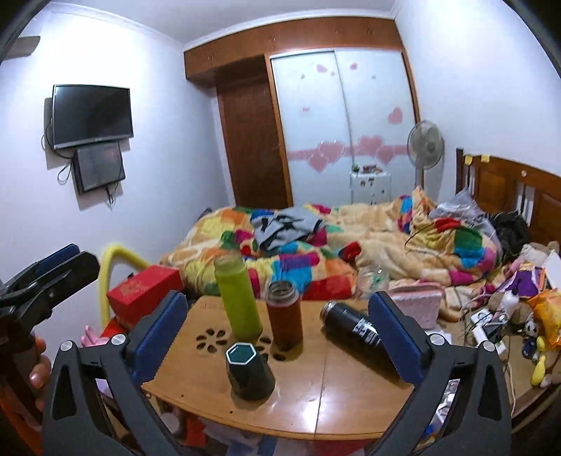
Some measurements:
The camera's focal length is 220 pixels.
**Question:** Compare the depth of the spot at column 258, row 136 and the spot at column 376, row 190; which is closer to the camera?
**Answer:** spot at column 376, row 190

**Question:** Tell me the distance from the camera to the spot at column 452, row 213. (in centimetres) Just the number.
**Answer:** 66

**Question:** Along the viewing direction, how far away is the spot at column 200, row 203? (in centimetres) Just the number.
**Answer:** 239

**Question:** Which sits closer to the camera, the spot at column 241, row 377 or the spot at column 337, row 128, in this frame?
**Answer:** spot at column 241, row 377

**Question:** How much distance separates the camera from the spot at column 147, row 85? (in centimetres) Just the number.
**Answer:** 139

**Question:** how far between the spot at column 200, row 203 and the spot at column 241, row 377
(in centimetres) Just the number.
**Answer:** 236

